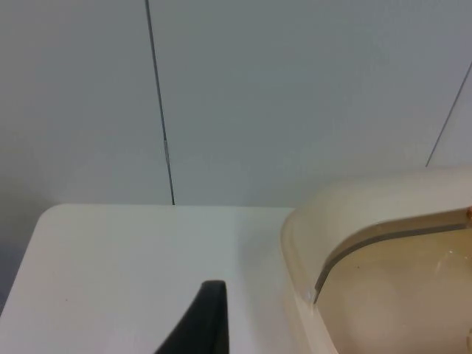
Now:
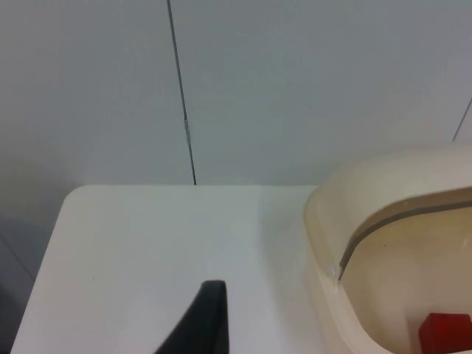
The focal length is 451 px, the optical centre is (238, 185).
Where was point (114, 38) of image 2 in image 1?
[96, 58]
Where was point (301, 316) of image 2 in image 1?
[276, 340]
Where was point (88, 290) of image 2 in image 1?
[59, 312]
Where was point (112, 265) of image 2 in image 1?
[85, 285]
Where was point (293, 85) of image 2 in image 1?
[272, 110]
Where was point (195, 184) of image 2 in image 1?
[174, 204]
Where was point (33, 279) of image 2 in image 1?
[3, 300]
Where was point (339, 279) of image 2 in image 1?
[315, 303]
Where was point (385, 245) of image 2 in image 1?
[360, 269]
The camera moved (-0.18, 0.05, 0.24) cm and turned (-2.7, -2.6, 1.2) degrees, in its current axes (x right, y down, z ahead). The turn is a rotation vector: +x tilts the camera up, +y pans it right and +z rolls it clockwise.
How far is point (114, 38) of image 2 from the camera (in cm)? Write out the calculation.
Match in image 1: (96, 58)
Lens distortion: small
With the camera's turn undone = (96, 58) rotated by (2.7, 2.6, -1.2) degrees = (114, 39)
Disparity in y = 39 - 38 = 1 px, too small to triangulate
Estimated depth ≈ 55.6 cm
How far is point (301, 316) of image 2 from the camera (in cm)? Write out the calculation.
Match in image 1: (276, 340)
Lens distortion: small
With the camera's turn undone = (276, 340) rotated by (2.7, 2.6, -1.2) degrees = (299, 316)
Disparity in x = 299 - 301 = -2 px, too small to triangulate
Estimated depth ≈ 60.3 cm
